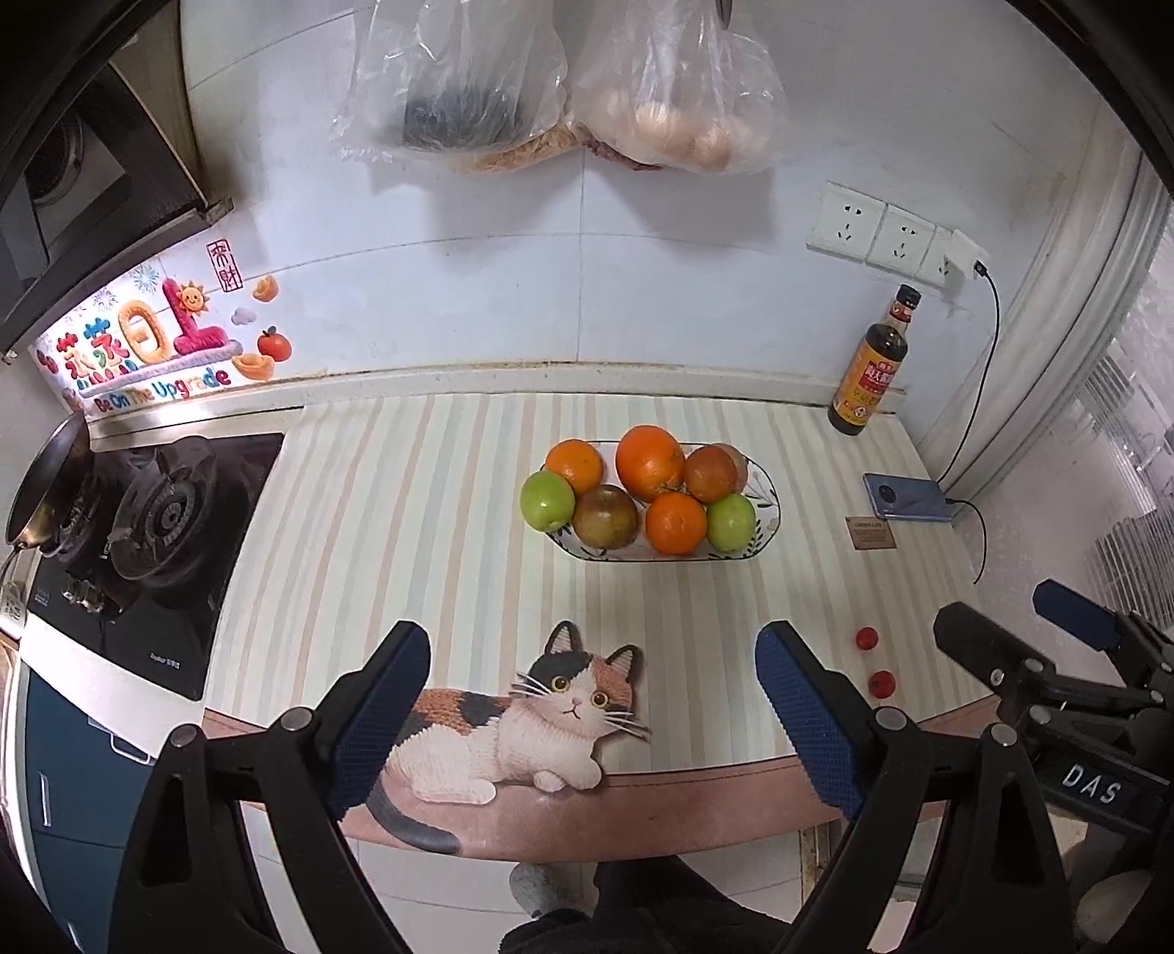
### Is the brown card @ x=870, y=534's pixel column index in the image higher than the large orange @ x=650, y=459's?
Yes

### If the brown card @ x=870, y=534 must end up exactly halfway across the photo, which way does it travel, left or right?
Left

